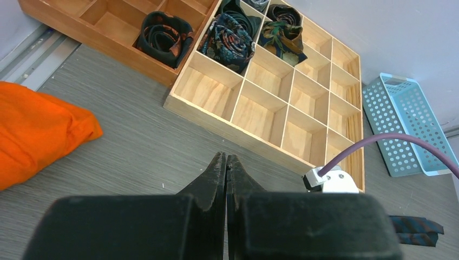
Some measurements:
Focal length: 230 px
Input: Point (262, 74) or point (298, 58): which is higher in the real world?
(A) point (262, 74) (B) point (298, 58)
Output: (B) point (298, 58)
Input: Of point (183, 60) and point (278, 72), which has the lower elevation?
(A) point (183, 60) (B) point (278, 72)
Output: (B) point (278, 72)
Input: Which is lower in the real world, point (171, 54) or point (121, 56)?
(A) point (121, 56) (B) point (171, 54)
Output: (A) point (121, 56)
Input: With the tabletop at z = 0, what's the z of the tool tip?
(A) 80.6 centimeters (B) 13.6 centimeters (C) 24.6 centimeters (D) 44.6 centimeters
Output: (C) 24.6 centimeters
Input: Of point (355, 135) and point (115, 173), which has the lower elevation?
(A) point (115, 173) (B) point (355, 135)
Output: (A) point (115, 173)
